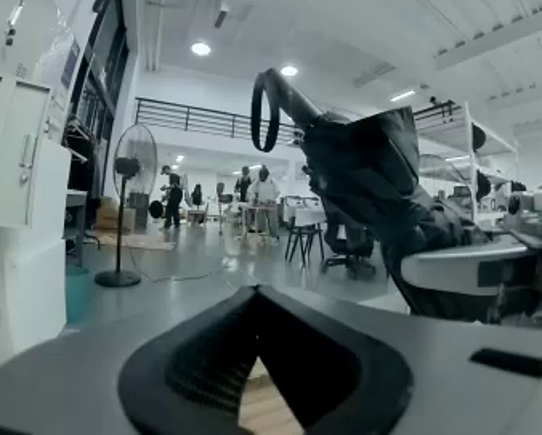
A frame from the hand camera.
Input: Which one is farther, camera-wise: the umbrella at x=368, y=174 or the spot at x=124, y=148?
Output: The spot at x=124, y=148
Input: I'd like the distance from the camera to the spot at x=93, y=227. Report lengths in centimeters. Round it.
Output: Approximately 345 centimeters
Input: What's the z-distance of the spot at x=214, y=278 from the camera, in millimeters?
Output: Approximately 2407 millimeters
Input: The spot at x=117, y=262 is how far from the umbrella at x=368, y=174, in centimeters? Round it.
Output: Approximately 228 centimeters
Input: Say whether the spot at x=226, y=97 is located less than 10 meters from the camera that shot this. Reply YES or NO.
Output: YES
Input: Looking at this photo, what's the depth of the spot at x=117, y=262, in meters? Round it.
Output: Approximately 1.92 meters
